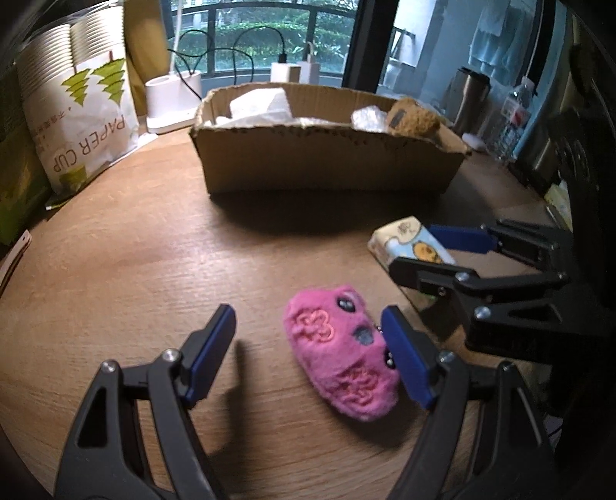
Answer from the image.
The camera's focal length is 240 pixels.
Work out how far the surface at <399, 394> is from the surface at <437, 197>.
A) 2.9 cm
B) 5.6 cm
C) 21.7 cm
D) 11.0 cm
C
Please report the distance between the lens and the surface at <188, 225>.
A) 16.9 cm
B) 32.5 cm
A
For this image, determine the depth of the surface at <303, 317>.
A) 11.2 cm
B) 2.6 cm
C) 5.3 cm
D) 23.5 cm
A
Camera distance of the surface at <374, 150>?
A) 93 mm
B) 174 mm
B
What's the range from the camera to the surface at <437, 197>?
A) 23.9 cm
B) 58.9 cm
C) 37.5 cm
A
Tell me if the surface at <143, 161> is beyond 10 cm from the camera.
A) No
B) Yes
B
